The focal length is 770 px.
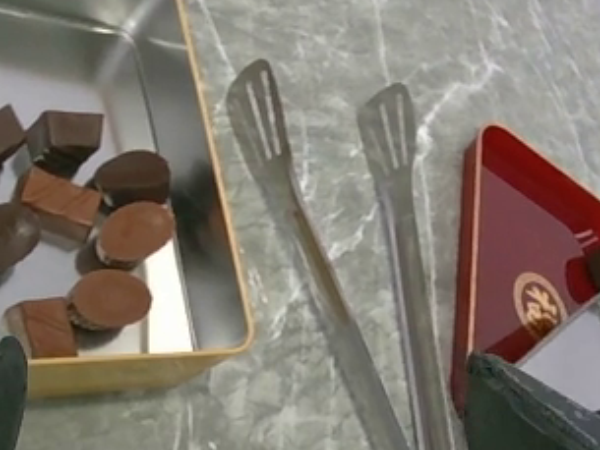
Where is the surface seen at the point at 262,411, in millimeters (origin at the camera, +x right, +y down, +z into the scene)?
(-18, 88, 358)

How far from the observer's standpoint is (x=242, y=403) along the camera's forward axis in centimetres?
35.4

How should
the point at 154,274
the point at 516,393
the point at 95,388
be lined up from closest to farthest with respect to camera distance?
the point at 516,393, the point at 95,388, the point at 154,274

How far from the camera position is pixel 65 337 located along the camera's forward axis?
0.966 feet

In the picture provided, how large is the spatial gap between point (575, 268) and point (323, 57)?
9.70 inches

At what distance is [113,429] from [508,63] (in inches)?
18.84

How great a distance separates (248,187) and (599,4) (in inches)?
23.17

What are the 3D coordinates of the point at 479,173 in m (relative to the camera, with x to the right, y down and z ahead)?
(0.119, -0.034, 0.519)

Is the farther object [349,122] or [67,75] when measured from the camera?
[349,122]

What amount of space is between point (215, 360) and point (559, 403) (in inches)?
8.26

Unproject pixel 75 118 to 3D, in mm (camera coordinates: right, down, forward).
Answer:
(-96, -45, 329)

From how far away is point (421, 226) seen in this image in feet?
1.611

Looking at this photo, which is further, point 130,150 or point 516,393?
point 130,150

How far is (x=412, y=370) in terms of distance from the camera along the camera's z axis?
430 millimetres

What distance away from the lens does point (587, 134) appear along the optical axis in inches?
27.15

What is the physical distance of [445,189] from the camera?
1.719ft

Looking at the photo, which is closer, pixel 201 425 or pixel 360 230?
pixel 201 425

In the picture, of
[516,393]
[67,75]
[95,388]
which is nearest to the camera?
[516,393]

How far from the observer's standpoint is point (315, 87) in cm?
48.6

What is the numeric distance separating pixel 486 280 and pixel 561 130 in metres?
0.222

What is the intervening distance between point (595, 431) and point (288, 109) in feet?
1.236

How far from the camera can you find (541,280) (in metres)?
0.545

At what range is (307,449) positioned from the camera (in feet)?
1.196
